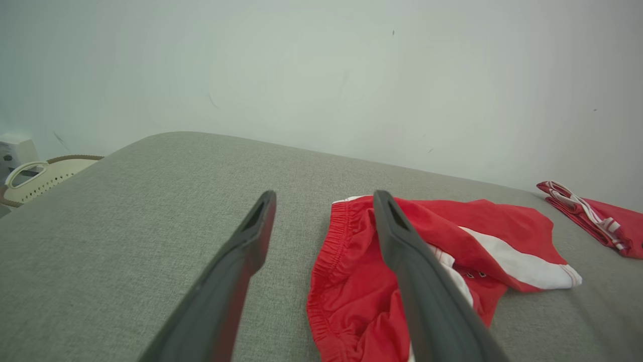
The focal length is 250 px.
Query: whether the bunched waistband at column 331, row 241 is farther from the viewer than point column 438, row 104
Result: Nope.
